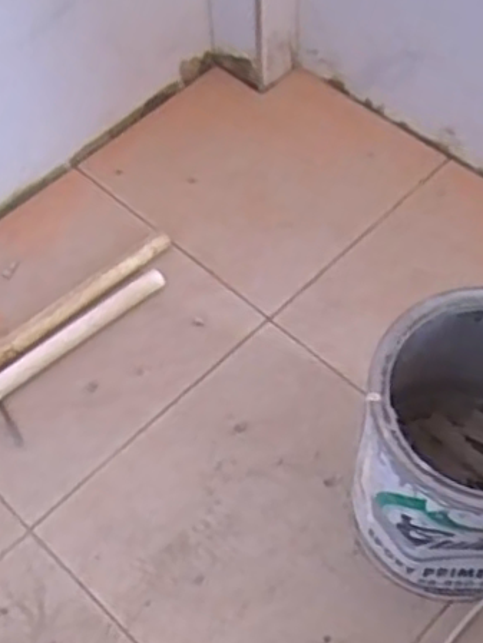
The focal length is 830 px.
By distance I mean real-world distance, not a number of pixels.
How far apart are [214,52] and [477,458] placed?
646 mm

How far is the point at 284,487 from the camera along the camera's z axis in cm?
74.0

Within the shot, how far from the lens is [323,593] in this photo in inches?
26.74

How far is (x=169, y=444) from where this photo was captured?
2.525 feet

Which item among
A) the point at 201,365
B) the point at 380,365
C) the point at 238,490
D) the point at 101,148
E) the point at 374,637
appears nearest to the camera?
the point at 380,365

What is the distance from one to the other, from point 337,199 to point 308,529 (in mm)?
397

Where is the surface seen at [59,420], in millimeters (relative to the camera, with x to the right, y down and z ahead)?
(-175, 96, 802)

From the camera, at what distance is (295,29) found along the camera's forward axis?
40.77 inches

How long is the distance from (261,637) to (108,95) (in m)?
0.671

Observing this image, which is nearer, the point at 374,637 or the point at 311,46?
the point at 374,637

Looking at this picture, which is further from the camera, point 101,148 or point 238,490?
point 101,148

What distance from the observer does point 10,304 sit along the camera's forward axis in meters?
0.880

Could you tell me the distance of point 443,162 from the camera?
962 mm

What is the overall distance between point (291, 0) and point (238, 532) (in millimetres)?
626

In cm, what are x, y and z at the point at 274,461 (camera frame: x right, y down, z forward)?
(3.0, 12.9, 75.6)

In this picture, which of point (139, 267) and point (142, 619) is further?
point (139, 267)

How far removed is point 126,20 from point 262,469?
1.867 feet

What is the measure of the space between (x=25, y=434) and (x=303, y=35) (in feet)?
1.942

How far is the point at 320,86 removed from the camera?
1059mm

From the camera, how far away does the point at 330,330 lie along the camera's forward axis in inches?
32.92

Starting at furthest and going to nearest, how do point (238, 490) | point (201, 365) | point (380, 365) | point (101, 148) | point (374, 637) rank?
point (101, 148)
point (201, 365)
point (238, 490)
point (374, 637)
point (380, 365)

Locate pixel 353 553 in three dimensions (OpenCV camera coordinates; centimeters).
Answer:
(9.5, 19.8, 69.8)

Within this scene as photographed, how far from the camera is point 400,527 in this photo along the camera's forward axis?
23.12 inches
